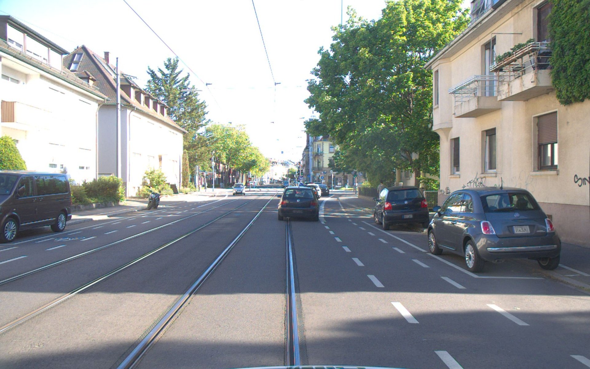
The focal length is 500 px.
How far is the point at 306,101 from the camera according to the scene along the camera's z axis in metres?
30.2

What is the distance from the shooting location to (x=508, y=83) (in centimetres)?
1442

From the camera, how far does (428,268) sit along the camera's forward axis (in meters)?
9.34

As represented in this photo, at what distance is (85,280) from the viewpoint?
8.03m

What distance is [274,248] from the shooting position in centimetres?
1175

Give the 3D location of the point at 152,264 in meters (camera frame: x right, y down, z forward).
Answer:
(-2.82, 1.51, 9.51)

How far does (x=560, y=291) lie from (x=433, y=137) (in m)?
17.1

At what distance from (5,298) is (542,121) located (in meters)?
13.8

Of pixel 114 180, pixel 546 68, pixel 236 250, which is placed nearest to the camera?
pixel 236 250

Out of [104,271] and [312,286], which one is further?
[104,271]

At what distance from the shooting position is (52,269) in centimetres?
901

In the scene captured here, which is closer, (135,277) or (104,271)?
(135,277)

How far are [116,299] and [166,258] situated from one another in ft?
11.9

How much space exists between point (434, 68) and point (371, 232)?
404 inches

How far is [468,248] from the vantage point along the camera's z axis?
9.52 m

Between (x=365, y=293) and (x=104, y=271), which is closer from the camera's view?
(x=365, y=293)

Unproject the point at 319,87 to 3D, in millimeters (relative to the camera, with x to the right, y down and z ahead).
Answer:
(1119, -5197, 28919)

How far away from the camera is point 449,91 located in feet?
62.4

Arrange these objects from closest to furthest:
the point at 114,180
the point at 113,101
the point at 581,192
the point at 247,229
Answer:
the point at 581,192
the point at 247,229
the point at 114,180
the point at 113,101

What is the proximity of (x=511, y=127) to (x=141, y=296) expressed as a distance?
526 inches

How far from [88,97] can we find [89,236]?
20.5 m

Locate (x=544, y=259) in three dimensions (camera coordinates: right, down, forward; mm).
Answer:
(4656, 1421, 9445)

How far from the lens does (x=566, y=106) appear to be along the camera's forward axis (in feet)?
42.3
